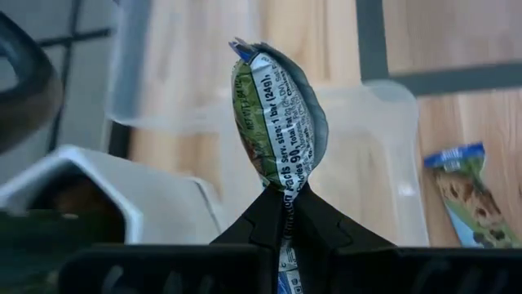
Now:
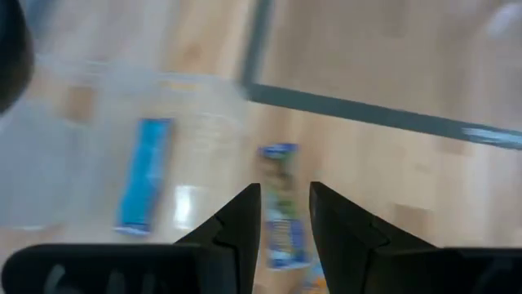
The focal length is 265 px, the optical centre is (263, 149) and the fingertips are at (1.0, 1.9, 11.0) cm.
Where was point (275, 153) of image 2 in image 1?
[453, 163]
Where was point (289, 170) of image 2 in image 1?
[482, 183]
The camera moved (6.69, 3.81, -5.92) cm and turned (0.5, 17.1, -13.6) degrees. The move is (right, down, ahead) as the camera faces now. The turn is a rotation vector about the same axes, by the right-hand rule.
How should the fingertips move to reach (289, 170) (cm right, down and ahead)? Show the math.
In image 1: (482, 183)
Lens distortion: small
Without the rotation = (482, 183) rotated by (-0.5, -17.1, 13.6) degrees = (362, 214)
Shift in x = 362 - 289 = 73 px
Pixels from centre = 362 - 263 = 99 px
Depth = (focal length × move right - pixels from centre × move ahead) / shift = (265 × 6.69 - 99 × (-5.92)) / 73 = (1772.85 - (-586.08)) / 73 = 2358.93 / 73 = 32.3 cm
Right of the camera = (x - centre x) × depth / focal length = (289 - 263) × 32.3 / 265 = 3.2 cm
Down from the camera = (y - centre y) × depth / focal length = (170 - 149) × 32.3 / 265 = 2.6 cm
From the fingertips = (right, down, depth) - fingertips = (3.2, 2.6, 32.3) - (1.0, 1.9, 11.0) = (2.2, 0.7, 21.3) cm
Is that point where the fingertips would close? no
